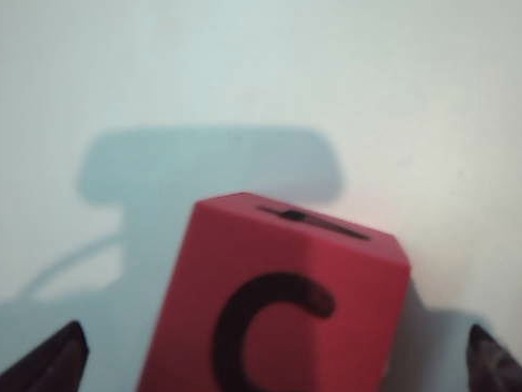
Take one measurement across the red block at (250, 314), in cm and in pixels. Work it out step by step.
True size ≈ 4.9 cm
Edges: (168, 290), (387, 354)
Size in the image = √((387 − 168)² + (354 − 290)²) = 228 px
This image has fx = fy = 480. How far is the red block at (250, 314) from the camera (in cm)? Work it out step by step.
Depth = focal length × true size ÷ size in the image = 480 × 4.9 ÷ 228 = 10.3 cm
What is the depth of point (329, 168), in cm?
15.6
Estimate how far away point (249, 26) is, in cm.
16.1
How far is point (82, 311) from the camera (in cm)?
15.9
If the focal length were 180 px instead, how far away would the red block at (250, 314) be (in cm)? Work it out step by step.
Depth = focal length × true size ÷ size in the image = 180 × 4.9 ÷ 228 = 3.9 cm
